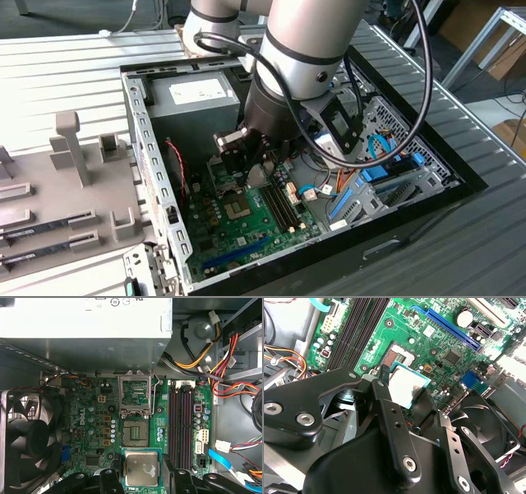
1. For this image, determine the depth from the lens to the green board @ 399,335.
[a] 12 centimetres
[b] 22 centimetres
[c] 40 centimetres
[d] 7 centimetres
b
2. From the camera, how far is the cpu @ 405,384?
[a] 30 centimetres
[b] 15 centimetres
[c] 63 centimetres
b
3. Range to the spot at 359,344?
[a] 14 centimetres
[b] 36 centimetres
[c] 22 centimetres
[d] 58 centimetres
c
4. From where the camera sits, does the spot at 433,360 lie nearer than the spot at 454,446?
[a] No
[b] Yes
a
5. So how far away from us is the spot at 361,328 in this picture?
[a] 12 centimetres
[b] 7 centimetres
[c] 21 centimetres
c
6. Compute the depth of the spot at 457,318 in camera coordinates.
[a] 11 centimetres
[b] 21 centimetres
b
